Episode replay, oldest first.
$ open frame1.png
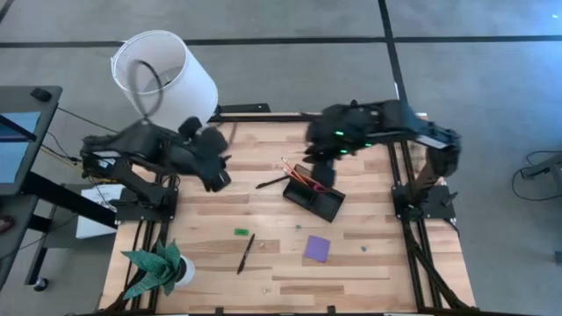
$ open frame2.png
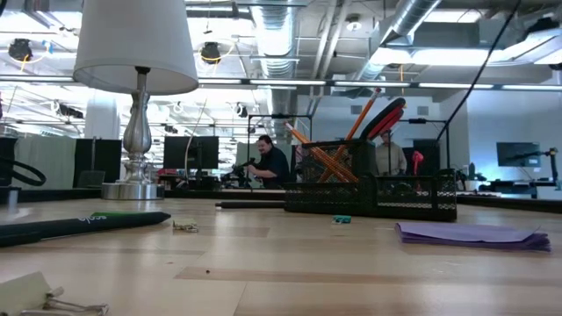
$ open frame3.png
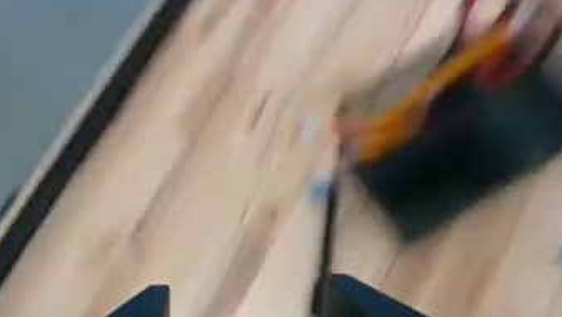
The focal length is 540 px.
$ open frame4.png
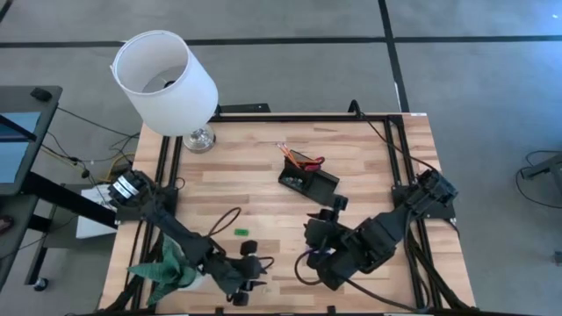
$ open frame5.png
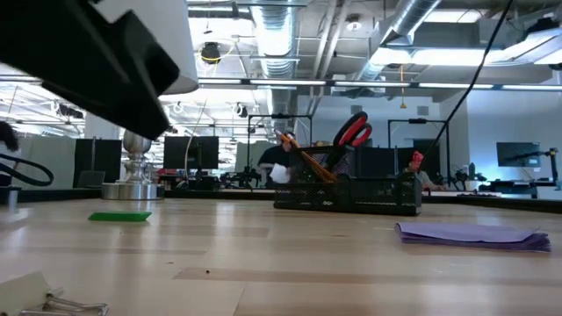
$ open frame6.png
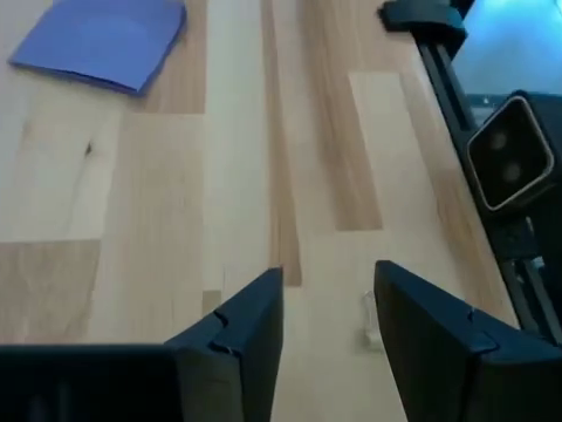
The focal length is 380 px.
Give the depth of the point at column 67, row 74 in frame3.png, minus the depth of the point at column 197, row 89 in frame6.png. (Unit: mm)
1474

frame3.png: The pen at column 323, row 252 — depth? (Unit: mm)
487

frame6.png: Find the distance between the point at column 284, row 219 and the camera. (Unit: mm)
182

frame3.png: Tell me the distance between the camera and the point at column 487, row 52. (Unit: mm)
404

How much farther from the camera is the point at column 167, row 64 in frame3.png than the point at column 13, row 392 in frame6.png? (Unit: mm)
566

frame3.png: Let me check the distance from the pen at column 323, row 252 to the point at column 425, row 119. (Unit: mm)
142

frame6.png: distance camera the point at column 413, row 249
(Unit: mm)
180

